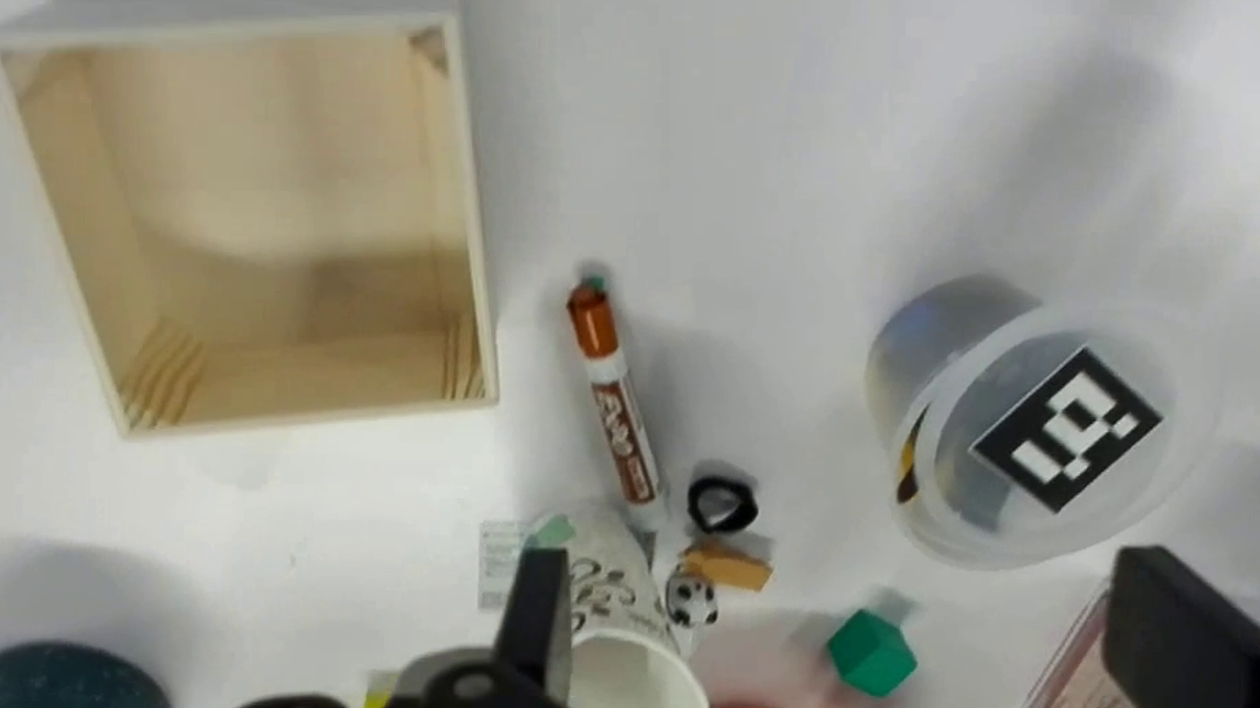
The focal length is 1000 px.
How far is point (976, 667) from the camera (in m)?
0.575
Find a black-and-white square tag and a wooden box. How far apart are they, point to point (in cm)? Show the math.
Black-and-white square tag: pixel (1078, 424), depth ≈ 39.8 cm
Wooden box: pixel (247, 122), depth ≈ 36.4 cm
Difference across the image ≈ 33.3 cm
Depth difference = 39.8 − 36.4 = 3.4 cm
Total distance = √(difference across the image² + depth difference²) = √(33.3² + 3.4²) = 33.5 cm
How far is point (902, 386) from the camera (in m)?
0.411
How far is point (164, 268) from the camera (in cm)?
38.8
